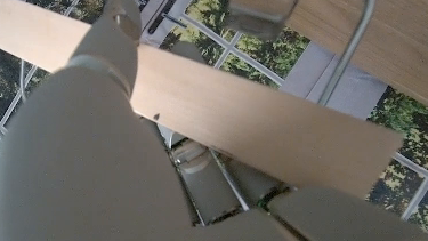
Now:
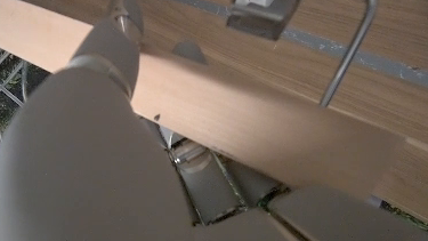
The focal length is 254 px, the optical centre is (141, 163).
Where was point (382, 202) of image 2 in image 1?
[387, 87]
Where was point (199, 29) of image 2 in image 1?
out of view
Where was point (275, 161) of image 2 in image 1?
moved
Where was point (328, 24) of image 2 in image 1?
out of view
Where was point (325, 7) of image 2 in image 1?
out of view
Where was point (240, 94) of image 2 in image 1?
moved
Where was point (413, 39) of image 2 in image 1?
out of view
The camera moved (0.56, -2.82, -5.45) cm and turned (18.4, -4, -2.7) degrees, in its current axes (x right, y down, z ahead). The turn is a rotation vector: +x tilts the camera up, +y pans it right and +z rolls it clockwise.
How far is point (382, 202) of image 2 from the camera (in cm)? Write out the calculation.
In image 1: (387, 87)
Lens distortion: small, but non-square pixels can throw off triangulation
Depth by eye ≈ 48.5 cm
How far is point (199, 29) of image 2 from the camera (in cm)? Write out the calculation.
In image 1: out of view, so can't triangulate
Depth by eye ≈ 45.2 cm
